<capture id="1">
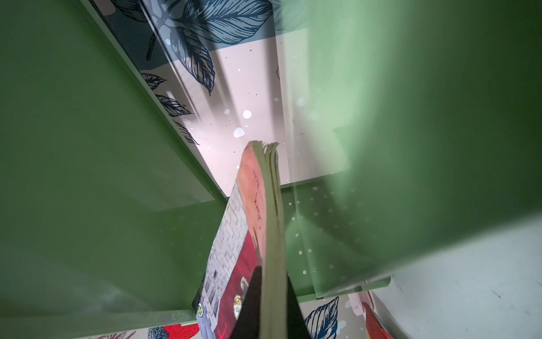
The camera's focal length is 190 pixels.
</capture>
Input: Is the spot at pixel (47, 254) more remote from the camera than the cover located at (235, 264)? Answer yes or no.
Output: no
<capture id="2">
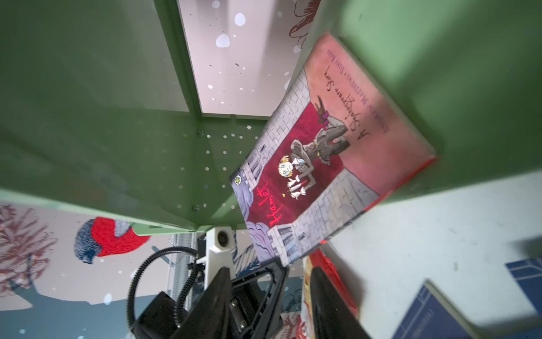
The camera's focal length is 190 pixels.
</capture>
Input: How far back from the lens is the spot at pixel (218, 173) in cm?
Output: approx. 33.4cm
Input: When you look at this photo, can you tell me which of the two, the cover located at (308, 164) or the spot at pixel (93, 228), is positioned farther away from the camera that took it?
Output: the spot at pixel (93, 228)
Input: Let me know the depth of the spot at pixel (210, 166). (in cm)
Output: approx. 33.5cm
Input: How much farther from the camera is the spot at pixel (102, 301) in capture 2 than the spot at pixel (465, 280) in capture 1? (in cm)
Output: 34.1cm
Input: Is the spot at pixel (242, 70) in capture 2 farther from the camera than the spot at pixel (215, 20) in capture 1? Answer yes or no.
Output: yes
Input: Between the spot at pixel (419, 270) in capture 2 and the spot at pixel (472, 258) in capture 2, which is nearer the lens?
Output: the spot at pixel (472, 258) in capture 2
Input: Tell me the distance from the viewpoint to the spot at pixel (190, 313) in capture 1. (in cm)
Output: approx. 20.9cm
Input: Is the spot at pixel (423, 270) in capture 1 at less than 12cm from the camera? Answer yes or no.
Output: no
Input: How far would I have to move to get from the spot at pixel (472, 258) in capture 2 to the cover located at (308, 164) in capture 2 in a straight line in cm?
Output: approx. 16.8cm
